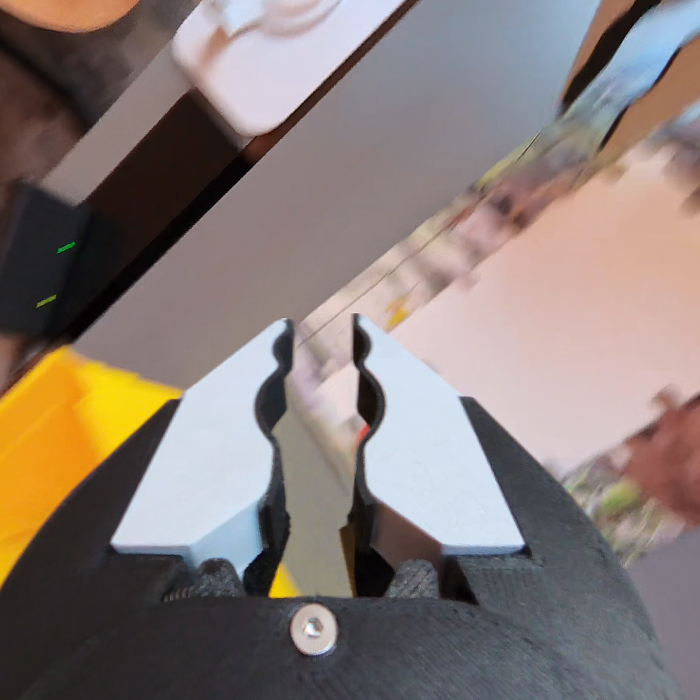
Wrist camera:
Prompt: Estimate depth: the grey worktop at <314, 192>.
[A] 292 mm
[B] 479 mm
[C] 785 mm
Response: [A] 292 mm

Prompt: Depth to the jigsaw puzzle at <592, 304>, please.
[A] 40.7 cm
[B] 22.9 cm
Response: [B] 22.9 cm

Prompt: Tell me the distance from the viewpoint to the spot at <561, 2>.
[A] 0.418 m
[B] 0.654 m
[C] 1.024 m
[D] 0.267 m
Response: [D] 0.267 m

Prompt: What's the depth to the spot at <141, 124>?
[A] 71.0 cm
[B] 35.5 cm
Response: [B] 35.5 cm

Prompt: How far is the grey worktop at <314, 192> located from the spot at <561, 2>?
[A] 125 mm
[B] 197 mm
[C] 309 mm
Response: [B] 197 mm

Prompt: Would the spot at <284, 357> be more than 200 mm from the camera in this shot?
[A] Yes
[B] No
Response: [B] No

